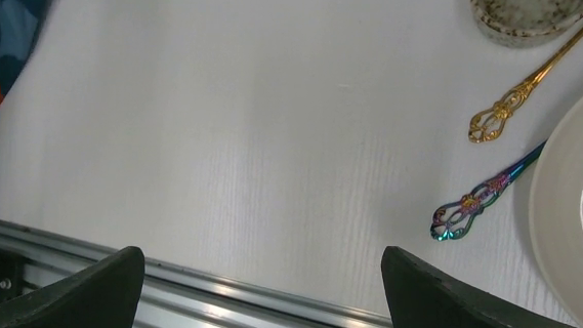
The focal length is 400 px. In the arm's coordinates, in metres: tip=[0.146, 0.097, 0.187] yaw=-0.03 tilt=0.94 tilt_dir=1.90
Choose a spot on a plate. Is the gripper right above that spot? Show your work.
Plate: pixel (564, 200)
Going straight down, the gripper lands at: (364, 219)
Offset right in the image ≈ 0.127 m
Offset up in the image ≈ 0.017 m
Image right, in the arm's axes = (cos(yaw), sin(yaw)) = (cos(-0.03), sin(-0.03)) = (1.000, -0.030)
Image up, in the arm's axes = (-sin(yaw), cos(yaw)) = (0.030, 1.000)
Move = offset right × image right + offset up × image up = 0.127 × (1.000, -0.030) + 0.017 × (0.030, 1.000) = (0.128, 0.013) m
New position = tip + move = (0.146, 0.097) + (0.128, 0.013) = (0.274, 0.110) m
Distance to move = √(0.128² + 0.013²) = 0.129 m
Lined up (within 0.02 m)? 0.129 ≥ 0.02, so no
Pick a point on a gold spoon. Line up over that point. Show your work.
Gold spoon: pixel (487, 125)
Going straight down, the gripper lands at: (364, 219)
Offset right in the image ≈ 0.083 m
Offset up in the image ≈ 0.067 m
Image right, in the arm's axes = (cos(yaw), sin(yaw)) = (cos(-0.03), sin(-0.03)) = (1.000, -0.030)
Image up, in the arm's axes = (-sin(yaw), cos(yaw)) = (0.030, 1.000)
Move = offset right × image right + offset up × image up = 0.083 × (1.000, -0.030) + 0.067 × (0.030, 1.000) = (0.085, 0.065) m
New position = tip + move = (0.146, 0.097) + (0.085, 0.065) = (0.231, 0.162) m
Distance to move = √(0.085² + 0.065²) = 0.107 m
Lined up before moving (within 0.02 m)? 0.107 ≥ 0.02, so no
